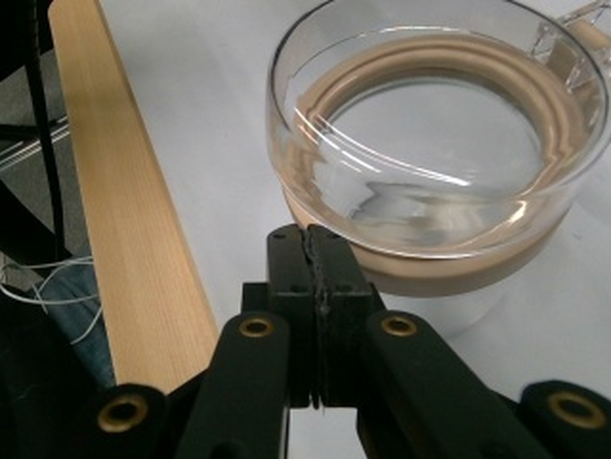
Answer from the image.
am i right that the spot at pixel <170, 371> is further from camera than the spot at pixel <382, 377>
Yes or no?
Yes
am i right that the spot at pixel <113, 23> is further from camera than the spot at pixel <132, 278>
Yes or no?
Yes
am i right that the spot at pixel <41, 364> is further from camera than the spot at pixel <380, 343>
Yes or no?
Yes
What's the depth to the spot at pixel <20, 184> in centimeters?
Roughly 122.5 cm
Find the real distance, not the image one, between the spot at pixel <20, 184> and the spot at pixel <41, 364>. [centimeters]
Roughly 124.5 cm
